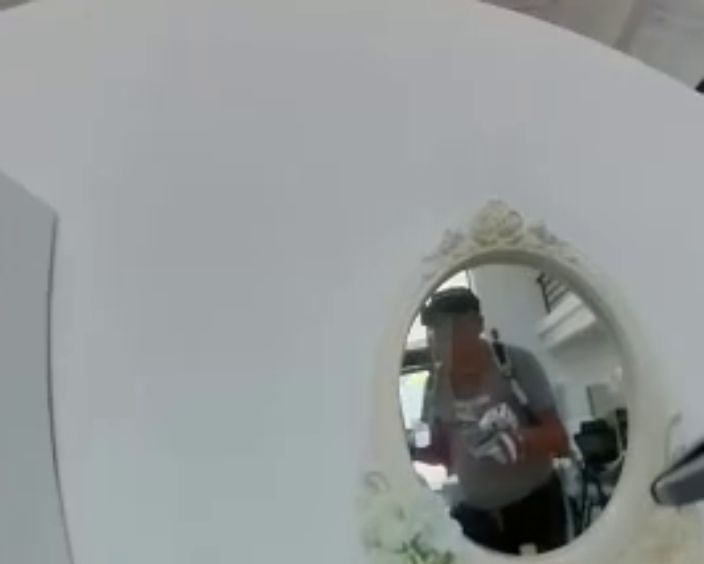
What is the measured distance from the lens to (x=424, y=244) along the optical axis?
0.822m

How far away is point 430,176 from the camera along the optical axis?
89.0 centimetres

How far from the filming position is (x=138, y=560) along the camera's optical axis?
2.106 feet

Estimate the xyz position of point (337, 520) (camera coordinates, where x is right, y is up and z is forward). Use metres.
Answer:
(-0.035, -0.432, 0.644)

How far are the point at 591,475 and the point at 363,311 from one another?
54.8 cm

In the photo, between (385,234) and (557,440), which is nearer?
(557,440)

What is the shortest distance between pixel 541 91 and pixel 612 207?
0.361 meters

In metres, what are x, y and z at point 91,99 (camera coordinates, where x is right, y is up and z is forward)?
(-0.764, 0.586, 1.136)

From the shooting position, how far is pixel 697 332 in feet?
2.340

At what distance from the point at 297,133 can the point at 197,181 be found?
0.252m

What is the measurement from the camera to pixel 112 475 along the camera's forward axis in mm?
715

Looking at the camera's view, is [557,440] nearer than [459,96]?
Yes

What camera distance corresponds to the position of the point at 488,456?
0.647m

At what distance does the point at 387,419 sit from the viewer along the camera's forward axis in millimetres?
659

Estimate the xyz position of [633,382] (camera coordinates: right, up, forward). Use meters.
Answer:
(0.544, -0.162, 0.646)

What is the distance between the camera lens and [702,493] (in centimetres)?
20.2

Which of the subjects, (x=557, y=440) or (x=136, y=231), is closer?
(x=557, y=440)

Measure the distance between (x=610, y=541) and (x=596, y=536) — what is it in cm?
3.2

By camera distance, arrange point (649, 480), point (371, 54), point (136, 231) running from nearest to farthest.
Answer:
point (649, 480), point (136, 231), point (371, 54)

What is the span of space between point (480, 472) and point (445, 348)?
243 mm

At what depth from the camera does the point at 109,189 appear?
0.985m

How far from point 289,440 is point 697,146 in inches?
50.85

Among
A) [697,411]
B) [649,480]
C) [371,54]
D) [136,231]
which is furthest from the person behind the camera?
[371,54]
